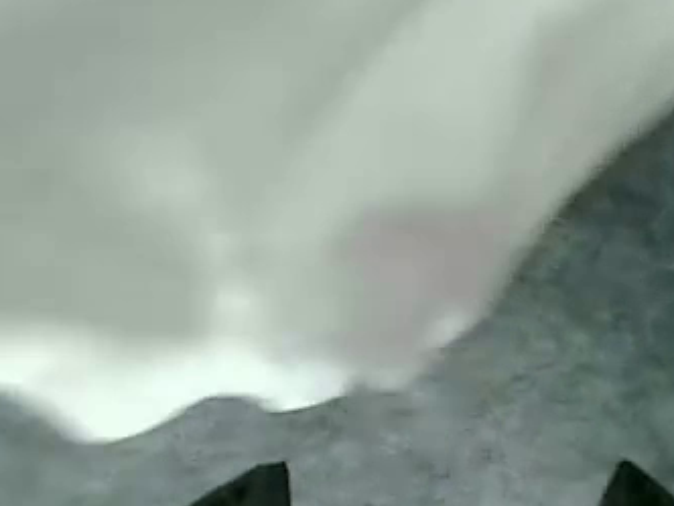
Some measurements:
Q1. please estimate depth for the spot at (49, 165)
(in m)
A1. I'd estimate 0.144 m.

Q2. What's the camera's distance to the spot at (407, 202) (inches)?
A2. It's about 6.1 in away.

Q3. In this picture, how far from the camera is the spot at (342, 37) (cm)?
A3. Roughly 14.3 cm from the viewpoint.

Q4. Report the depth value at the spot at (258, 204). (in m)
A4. The depth is 0.151 m.

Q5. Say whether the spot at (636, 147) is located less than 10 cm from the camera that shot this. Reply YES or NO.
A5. NO

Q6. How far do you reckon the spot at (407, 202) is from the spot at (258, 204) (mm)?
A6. Close to 25 mm.

